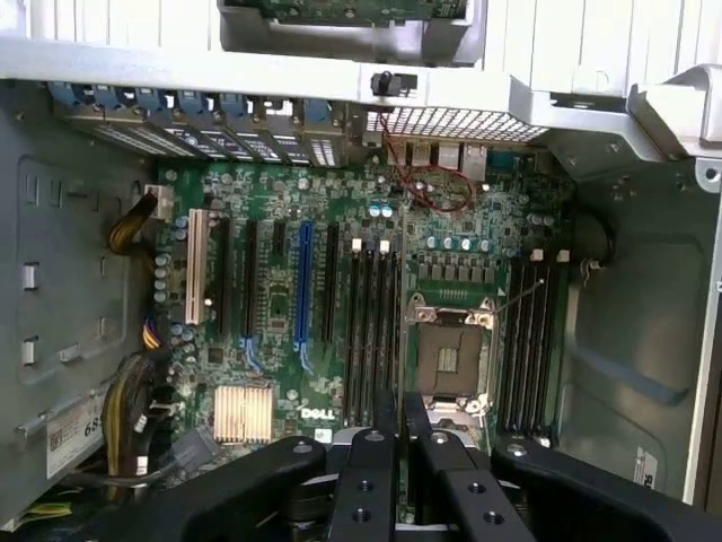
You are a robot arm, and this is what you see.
3D dist pixel (376, 241) to pixel (287, 219)	2.8 inches
nearest pick (pixel (94, 191), pixel (287, 219))	Pixel (94, 191)
dist pixel (238, 141) to pixel (94, 191)	3.7 inches
depth at pixel (248, 273)	13.4 inches
est. distance pixel (248, 273) to pixel (574, 323)	10.1 inches
